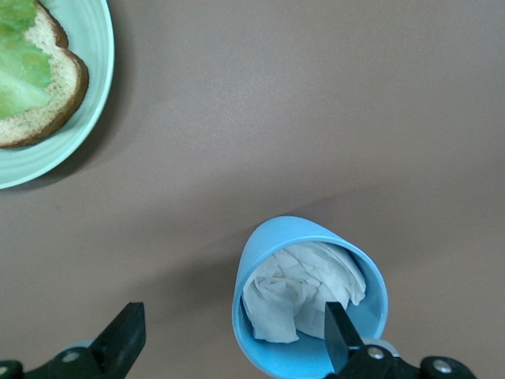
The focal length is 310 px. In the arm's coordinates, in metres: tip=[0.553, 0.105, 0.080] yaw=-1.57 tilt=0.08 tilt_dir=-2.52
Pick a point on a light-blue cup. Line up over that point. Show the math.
Light-blue cup: pixel (304, 358)
Spot straight below the gripper: (235, 308)
Gap right in the picture: about 0.037 m
Gap up in the picture: about -0.031 m
Picture right, in the arm's axes = (cos(yaw), sin(yaw)) = (cos(-1.57), sin(-1.57)) = (0.001, -1.000)
Picture up, in the arm's axes = (-sin(yaw), cos(yaw)) = (1.000, 0.001)
Move = gap right * picture right + gap up * picture up = 0.037 * (0.001, -1.000) + (-0.031) * (1.000, 0.001) = (-0.031, -0.037) m
Goal = tip + move = (0.553, 0.105) + (-0.031, -0.037) = (0.522, 0.068) m
Length of the move = sqrt((-0.031)^2 + (-0.037)^2) = 0.048 m
Lined up before the move (within 0.02 m)? 0.048 >= 0.02, so no
